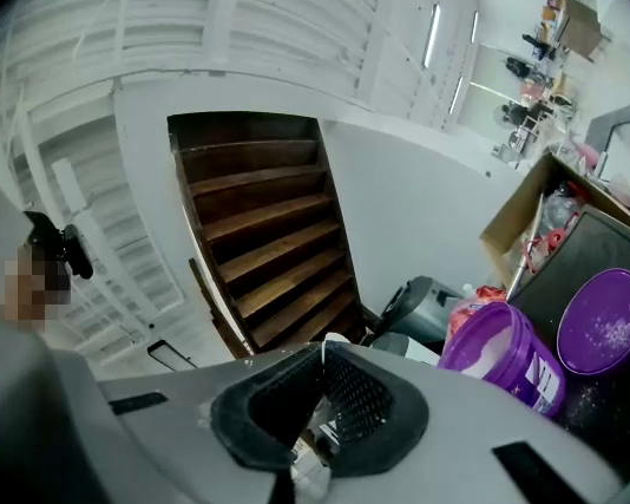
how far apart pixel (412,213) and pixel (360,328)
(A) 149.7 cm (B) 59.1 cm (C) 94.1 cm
A
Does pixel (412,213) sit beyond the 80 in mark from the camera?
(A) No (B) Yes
A
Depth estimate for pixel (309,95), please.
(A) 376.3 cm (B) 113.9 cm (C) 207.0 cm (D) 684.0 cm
B
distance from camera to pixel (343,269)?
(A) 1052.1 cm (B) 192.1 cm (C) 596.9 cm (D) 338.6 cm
B
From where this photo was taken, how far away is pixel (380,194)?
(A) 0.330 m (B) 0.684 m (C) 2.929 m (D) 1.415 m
D
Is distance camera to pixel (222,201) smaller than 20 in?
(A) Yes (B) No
B
